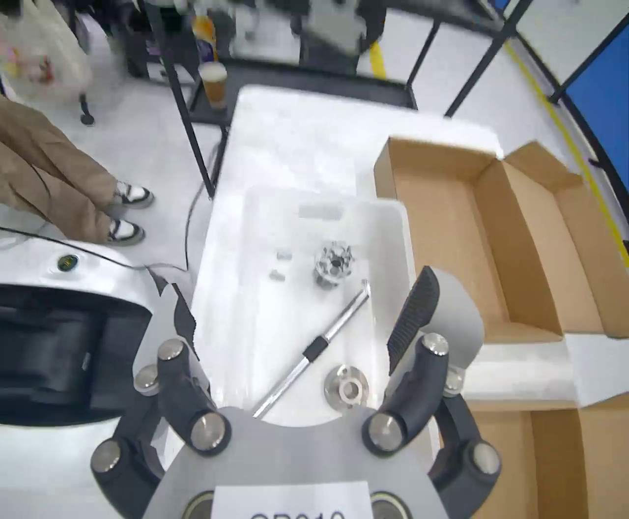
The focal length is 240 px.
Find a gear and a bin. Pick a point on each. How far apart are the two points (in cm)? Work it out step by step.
Gear: at (334, 262), depth ≈ 30.5 cm
Bin: at (256, 196), depth ≈ 30.8 cm
Gap in the image plane ≈ 13.2 cm
Depth gap = 30.8 − 30.5 = 0.3 cm
Distance = √(gap in the image plane² + depth gap²) = √(13.2² + 0.3²) = 13.2 cm
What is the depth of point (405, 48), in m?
1.868
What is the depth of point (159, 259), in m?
0.950
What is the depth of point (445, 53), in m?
1.952
